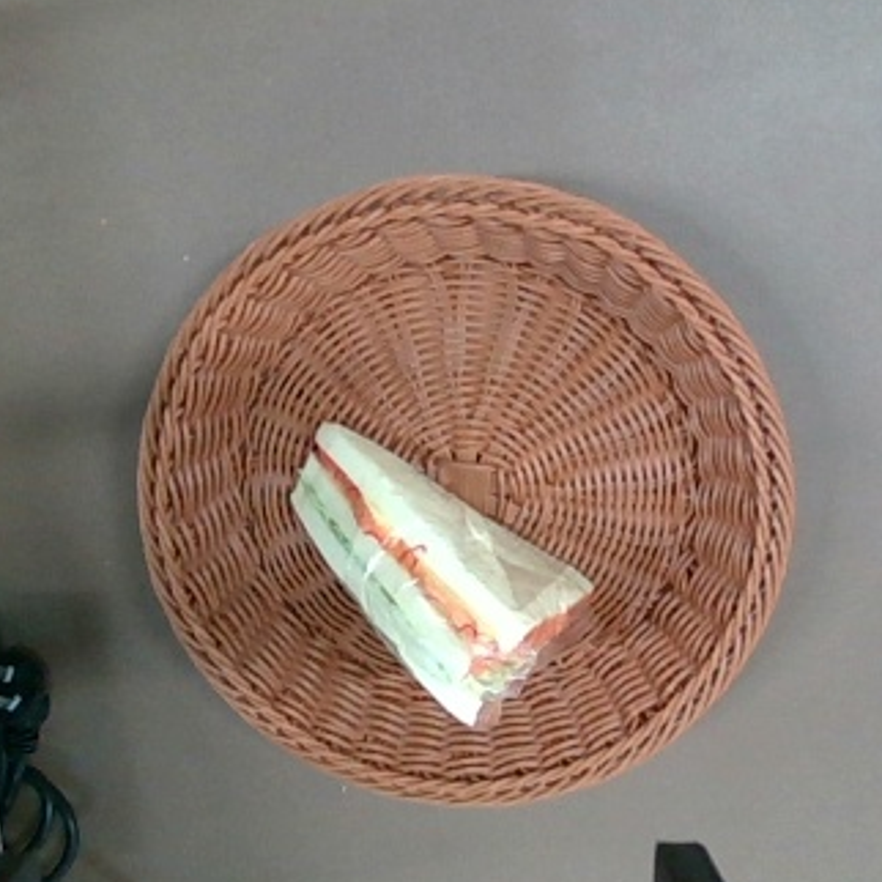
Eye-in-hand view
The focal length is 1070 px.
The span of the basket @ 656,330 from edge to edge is 29.3 cm.
